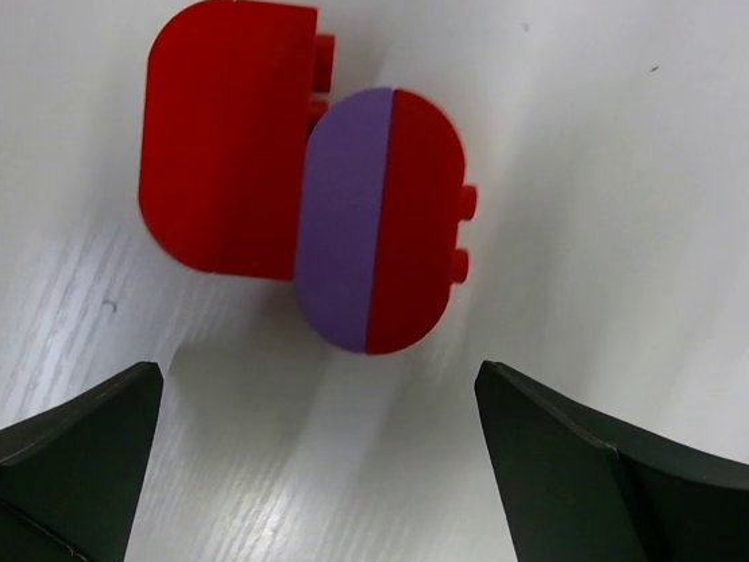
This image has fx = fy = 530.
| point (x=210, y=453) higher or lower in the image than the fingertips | lower |
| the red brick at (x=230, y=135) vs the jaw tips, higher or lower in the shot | higher |
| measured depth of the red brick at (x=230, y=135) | 4.8 inches |
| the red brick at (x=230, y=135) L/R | left |
